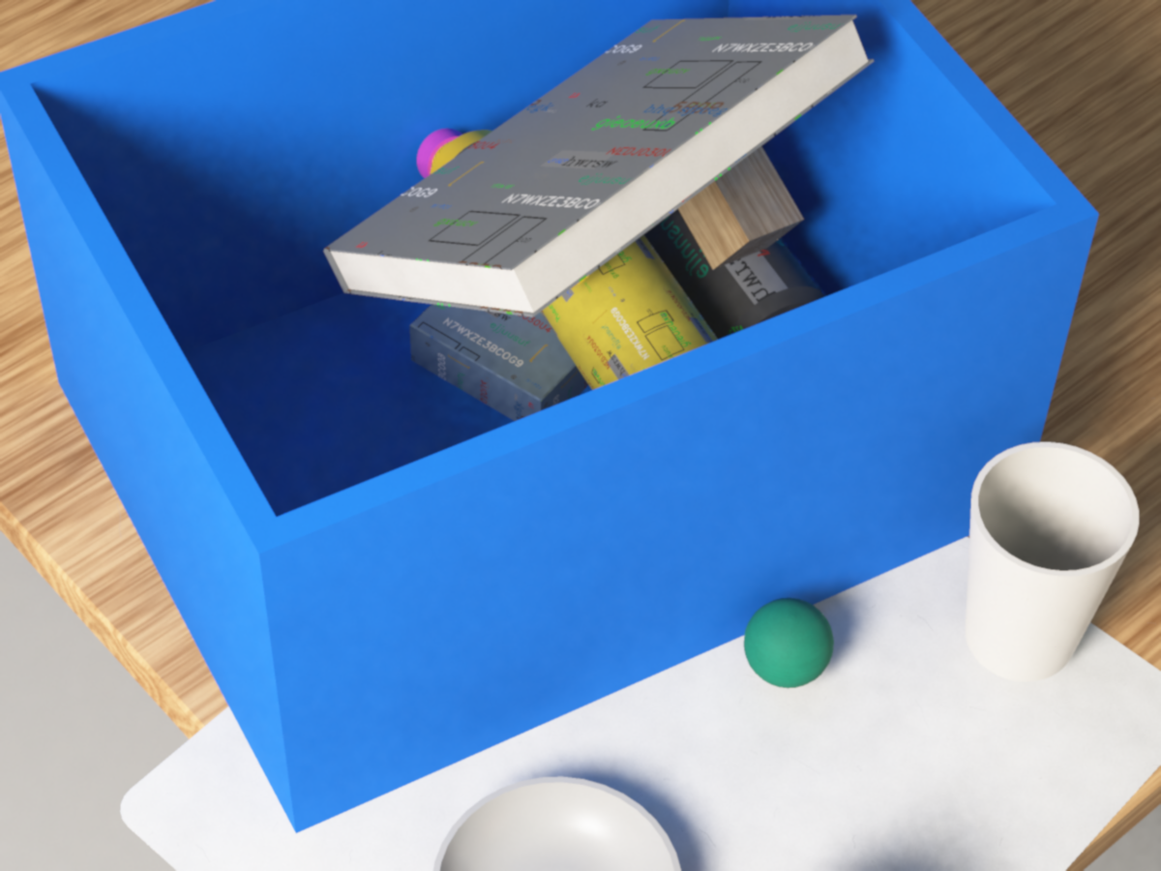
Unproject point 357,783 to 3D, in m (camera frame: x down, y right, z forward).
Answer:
(0.158, -0.102, 1.181)

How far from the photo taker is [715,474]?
3.733 feet

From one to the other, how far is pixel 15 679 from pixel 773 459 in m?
1.107

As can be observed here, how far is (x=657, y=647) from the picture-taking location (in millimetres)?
1226

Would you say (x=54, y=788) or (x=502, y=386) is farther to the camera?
(x=54, y=788)

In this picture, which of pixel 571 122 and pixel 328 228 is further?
pixel 328 228

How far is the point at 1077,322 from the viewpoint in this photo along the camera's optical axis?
138.9 cm

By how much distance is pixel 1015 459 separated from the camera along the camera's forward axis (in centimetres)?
120.4

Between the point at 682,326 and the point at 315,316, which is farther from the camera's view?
the point at 315,316

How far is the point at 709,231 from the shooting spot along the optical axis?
129.5cm

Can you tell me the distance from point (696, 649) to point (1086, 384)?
27.3 cm

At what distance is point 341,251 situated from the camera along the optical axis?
46.61 inches

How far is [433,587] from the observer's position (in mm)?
1093

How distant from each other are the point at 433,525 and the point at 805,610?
23.5 cm

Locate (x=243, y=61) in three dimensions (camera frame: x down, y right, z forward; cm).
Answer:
(-17.7, -16.0, 122.7)

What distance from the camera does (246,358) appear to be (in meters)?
1.357

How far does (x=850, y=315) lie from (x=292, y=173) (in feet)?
1.110

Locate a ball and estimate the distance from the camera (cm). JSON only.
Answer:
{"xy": [788, 643], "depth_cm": 121.0}
